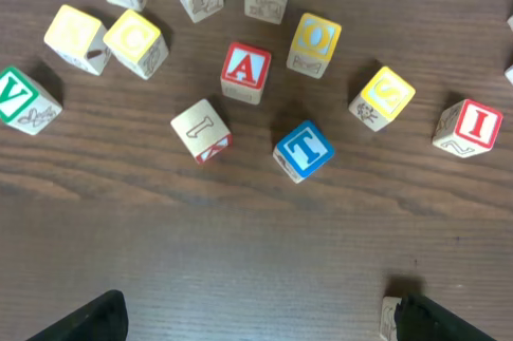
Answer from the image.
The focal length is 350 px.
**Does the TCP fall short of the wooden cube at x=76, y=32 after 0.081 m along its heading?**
Yes.

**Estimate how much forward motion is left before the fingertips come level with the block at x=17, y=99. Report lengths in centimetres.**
15.9 cm.

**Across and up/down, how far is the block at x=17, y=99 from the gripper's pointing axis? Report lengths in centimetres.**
Left 16.0 cm, then up 2.7 cm.

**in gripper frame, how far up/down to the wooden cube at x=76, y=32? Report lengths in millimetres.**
Up 67 mm.

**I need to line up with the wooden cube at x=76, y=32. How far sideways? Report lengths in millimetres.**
Left 124 mm.

